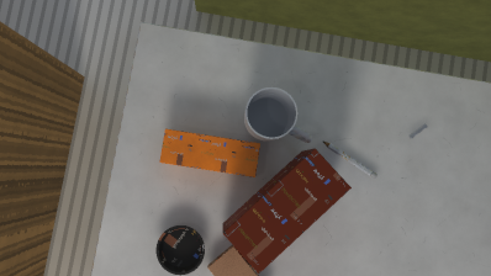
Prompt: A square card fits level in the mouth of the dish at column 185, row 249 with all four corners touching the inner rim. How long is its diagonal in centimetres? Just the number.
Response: 6.9

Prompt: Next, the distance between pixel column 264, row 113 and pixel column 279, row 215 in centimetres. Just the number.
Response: 19.9

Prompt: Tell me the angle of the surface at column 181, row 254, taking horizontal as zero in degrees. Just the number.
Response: 0

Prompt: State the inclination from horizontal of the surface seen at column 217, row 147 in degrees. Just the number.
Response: 0

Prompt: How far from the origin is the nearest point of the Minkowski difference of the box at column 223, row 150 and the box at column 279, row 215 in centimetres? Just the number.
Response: 2.1

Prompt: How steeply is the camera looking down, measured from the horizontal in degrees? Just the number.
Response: 86

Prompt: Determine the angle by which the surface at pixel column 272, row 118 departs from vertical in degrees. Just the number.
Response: 90

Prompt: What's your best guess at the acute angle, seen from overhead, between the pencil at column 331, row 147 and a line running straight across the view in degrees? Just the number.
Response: 34

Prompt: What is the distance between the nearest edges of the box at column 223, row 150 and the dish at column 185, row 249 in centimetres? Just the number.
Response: 9.2

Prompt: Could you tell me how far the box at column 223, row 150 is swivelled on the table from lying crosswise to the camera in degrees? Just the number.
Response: 9

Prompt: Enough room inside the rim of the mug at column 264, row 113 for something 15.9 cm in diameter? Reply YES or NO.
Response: NO

